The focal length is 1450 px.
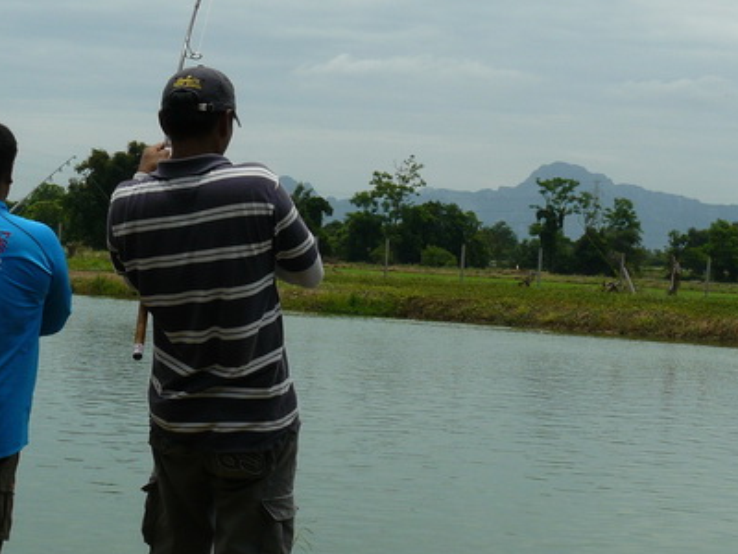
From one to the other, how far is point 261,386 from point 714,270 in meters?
77.3

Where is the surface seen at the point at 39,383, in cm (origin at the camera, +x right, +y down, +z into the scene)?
(-412, 133, 1816)

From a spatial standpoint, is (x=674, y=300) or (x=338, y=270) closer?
(x=674, y=300)

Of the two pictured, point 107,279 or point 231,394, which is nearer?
point 231,394

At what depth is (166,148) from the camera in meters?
4.23

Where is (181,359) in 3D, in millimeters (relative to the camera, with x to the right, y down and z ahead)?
(-488, 214, 3776)

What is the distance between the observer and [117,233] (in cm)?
389

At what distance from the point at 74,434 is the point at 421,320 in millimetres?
27775

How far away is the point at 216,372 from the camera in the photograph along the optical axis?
147 inches

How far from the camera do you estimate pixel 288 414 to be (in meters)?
3.79

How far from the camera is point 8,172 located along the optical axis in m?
4.37

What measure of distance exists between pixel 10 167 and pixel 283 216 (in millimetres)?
1094

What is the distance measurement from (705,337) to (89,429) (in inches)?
1014

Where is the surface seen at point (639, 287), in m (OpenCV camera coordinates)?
(10.06, 0.38, 53.89)

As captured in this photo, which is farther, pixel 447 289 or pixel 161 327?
pixel 447 289

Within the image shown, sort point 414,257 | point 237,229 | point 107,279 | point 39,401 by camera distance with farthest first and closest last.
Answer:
point 414,257 → point 107,279 → point 39,401 → point 237,229

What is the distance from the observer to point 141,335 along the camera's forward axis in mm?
4591

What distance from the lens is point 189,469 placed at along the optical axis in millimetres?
3816

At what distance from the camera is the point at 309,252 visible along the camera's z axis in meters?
3.79

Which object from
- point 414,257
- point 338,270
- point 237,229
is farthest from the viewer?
point 414,257

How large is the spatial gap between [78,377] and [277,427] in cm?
1590

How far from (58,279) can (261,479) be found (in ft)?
3.39

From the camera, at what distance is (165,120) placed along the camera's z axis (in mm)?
3863
